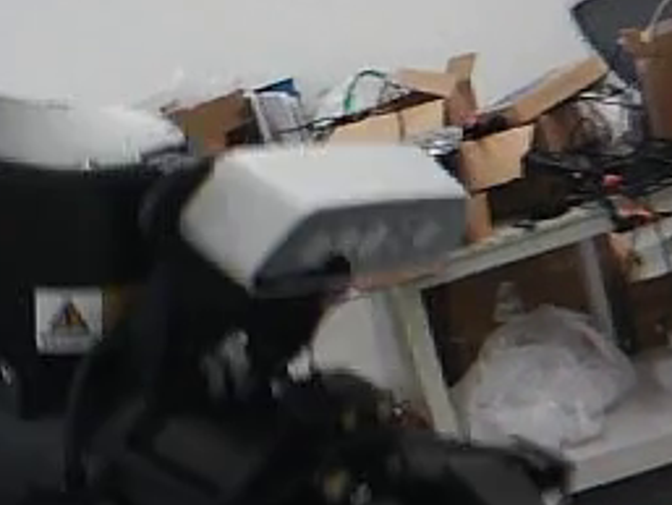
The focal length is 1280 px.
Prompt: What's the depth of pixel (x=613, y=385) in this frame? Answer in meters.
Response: 2.49 m

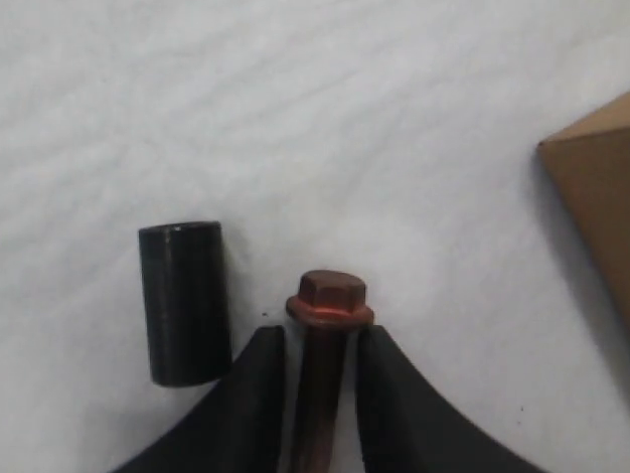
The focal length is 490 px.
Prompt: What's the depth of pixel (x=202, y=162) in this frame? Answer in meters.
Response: 0.11 m

